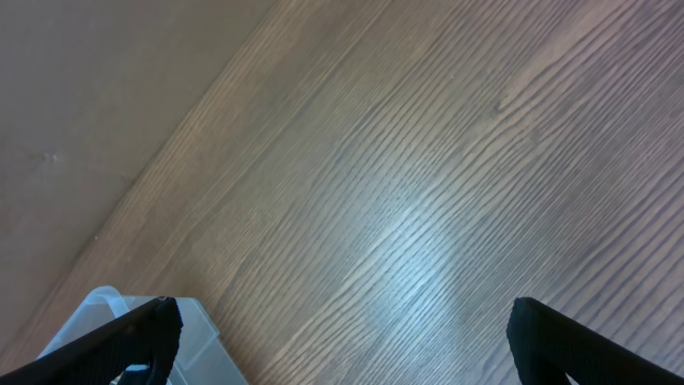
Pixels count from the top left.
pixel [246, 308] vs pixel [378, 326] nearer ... Pixel [378, 326]
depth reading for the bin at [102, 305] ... 14.8 inches
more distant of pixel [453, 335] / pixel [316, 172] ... Pixel [316, 172]
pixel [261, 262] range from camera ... 18.3 inches
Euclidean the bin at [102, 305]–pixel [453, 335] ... 15.0 inches
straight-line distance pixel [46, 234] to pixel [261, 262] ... 14.1 inches
